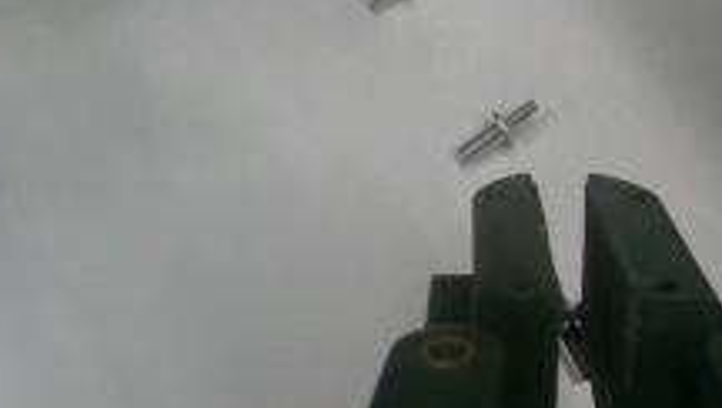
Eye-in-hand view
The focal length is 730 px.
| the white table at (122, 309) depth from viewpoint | 17.9 centimeters |
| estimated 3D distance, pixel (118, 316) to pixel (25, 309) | 2.4 centimeters |
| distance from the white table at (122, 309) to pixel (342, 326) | 5.2 centimeters |
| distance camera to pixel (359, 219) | 17.1 centimeters |
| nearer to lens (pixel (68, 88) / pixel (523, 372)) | pixel (523, 372) |
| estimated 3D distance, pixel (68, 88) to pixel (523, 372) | 16.3 centimeters |
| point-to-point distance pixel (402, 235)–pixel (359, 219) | 1.1 centimeters |
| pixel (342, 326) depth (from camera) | 16.3 centimeters |
